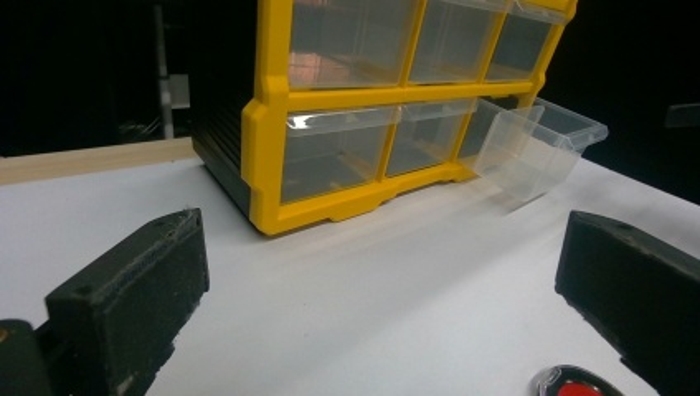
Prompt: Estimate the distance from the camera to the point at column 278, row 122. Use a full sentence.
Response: The depth of the point at column 278, row 122 is 24.0 cm.

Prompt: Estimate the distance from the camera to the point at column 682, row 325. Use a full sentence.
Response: The depth of the point at column 682, row 325 is 6.4 cm.

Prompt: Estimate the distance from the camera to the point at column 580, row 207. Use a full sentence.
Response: The depth of the point at column 580, row 207 is 45.3 cm.

